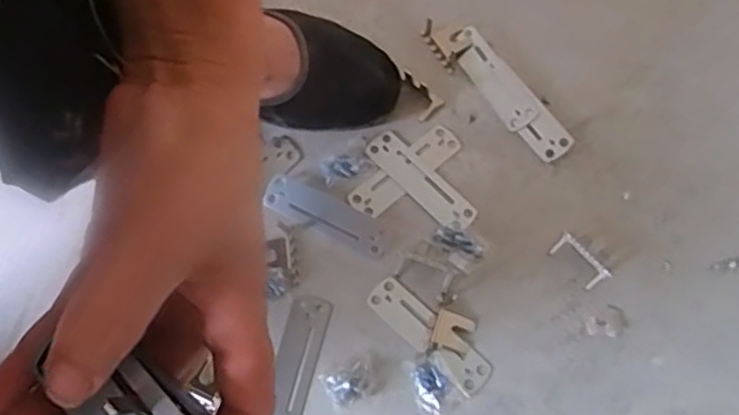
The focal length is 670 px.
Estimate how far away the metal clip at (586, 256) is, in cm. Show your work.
Edge pixels: (563, 232), (610, 278)
Real size ≈ 4.6 cm
Size in the image = √((610 − 563)² + (278 − 232)²) = 66 px
Distance from the camera = focal length × real size / size in the image = 670 × 4.6 / 66 = 46.7 cm
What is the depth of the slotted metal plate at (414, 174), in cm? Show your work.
Edge pixels: (375, 138), (469, 226)
Real size ≈ 9.5 cm
Size in the image = √((469 − 375)² + (226 − 138)²) = 129 px
Distance from the camera = focal length × real size / size in the image = 670 × 9.5 / 129 = 49.3 cm
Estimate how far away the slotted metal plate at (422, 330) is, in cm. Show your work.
Edge pixels: (382, 281), (487, 380)
Real size ≈ 9.8 cm
Size in the image = √((487 − 382)² + (380 − 281)²) = 144 px
Distance from the camera = focal length × real size / size in the image = 670 × 9.8 / 144 = 45.6 cm
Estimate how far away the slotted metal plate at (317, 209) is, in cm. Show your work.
Edge pixels: (265, 189), (383, 245)
Real size ≈ 9.4 cm
Size in the image = √((383 − 265)² + (245 − 189)²) = 131 px
Distance from the camera = focal length × real size / size in the image = 670 × 9.4 / 131 = 48.1 cm
